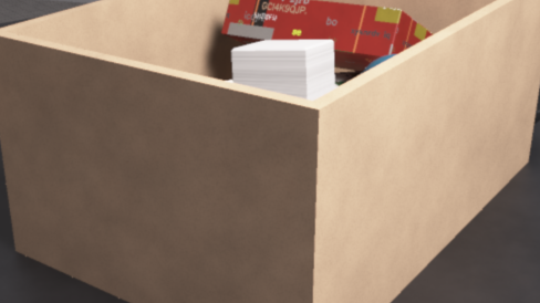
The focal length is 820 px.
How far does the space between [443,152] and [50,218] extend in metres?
0.28

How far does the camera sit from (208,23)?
2.393 feet

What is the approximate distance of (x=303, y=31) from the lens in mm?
660

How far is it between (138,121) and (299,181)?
113 millimetres

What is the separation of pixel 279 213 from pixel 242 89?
7.1 cm

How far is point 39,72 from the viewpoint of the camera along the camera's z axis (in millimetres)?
521

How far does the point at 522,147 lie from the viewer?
2.422 feet

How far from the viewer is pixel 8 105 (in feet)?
1.81

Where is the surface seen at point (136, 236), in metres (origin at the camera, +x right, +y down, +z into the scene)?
(-0.086, 0.054, 0.521)

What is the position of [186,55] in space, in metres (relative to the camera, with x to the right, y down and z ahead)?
(-0.073, -0.084, 0.713)

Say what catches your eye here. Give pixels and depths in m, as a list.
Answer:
- box [323, 21]: 0.652 m

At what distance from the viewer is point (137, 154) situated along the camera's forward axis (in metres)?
0.49

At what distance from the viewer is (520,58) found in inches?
26.34

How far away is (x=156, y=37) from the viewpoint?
26.54 inches
